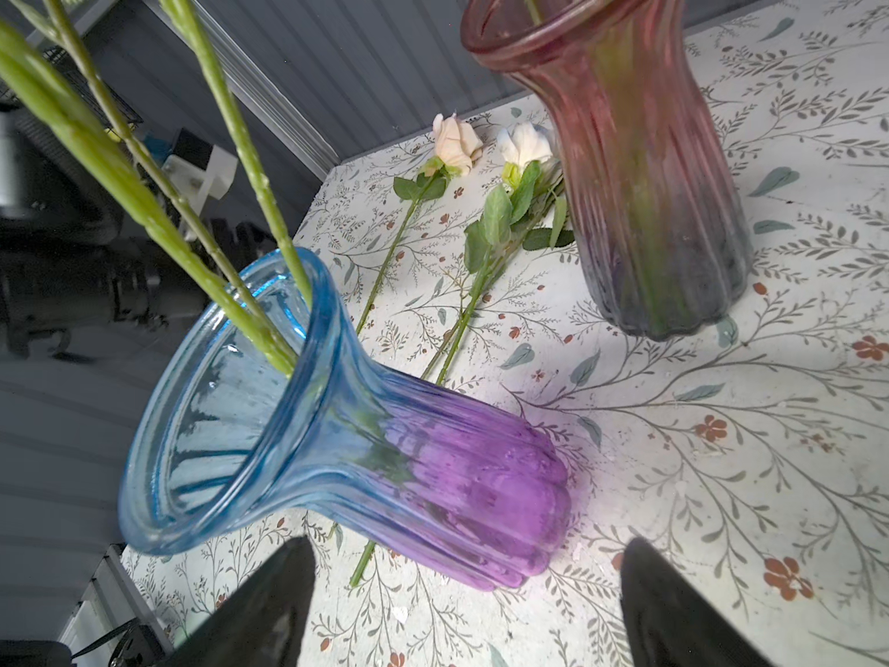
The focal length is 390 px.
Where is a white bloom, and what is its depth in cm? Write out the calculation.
Location: (457, 150)
Endpoints: (433, 122), (473, 162)
Size in pixels = √((473 − 433)² + (162 − 122)²) = 57 px
Physical size ≈ 7.4 cm
Distance from the camera = focal length × physical size / size in pixels = 390 × 7.4 / 57 = 50.6 cm
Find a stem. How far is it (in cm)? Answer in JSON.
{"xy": [211, 61], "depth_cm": 10.4}
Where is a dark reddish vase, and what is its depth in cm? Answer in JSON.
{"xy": [657, 218], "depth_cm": 19.8}
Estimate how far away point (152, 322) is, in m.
0.287
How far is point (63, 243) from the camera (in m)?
0.241
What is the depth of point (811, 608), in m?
0.185
